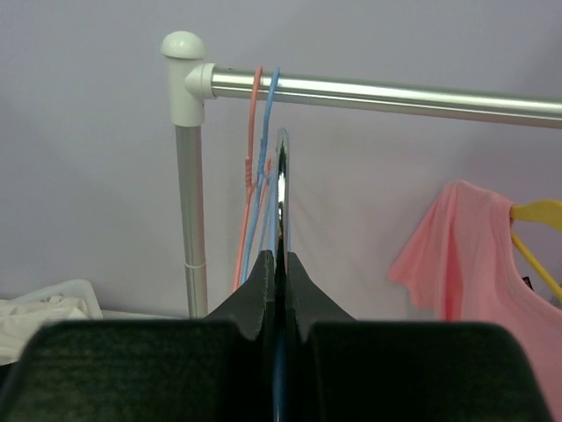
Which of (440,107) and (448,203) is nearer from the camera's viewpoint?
(440,107)

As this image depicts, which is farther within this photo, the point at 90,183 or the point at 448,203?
the point at 90,183

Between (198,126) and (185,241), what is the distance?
0.12 m

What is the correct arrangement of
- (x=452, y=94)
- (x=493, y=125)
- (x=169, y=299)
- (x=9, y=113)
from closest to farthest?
1. (x=452, y=94)
2. (x=493, y=125)
3. (x=9, y=113)
4. (x=169, y=299)

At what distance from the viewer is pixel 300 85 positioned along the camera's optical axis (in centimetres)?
23.3

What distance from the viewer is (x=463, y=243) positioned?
1.398ft

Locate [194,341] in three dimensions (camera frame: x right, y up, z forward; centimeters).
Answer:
(-0.9, -1.2, 3.3)

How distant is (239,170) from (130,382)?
0.50 m

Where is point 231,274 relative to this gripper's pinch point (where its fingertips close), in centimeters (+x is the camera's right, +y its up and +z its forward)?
(-9.8, -9.3, 49.5)

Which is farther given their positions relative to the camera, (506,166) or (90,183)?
(90,183)

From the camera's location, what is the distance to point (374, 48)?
0.41 metres

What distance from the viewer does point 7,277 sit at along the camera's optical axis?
0.72 m

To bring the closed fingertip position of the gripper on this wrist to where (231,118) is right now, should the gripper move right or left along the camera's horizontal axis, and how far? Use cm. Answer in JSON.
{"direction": "left", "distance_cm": 7.1}

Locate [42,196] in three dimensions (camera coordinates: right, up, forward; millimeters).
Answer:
(-415, 31, 583)

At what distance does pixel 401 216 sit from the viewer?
0.54m

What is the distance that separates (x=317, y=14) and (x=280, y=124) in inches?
5.49

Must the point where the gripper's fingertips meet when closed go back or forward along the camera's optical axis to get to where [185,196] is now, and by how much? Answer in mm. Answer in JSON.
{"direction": "forward", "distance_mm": 146}

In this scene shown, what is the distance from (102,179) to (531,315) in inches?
23.14

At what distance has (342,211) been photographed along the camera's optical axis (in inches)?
21.28

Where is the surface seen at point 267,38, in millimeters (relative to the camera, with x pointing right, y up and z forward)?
(-21, 212, 412)

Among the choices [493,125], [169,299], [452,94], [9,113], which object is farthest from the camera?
[169,299]

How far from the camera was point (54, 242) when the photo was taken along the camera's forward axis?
0.64m

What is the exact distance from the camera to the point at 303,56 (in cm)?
42.0

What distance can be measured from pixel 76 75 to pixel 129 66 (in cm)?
7.9

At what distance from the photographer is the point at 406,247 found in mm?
559

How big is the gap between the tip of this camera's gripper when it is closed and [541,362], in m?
0.29

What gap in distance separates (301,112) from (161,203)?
0.909 ft
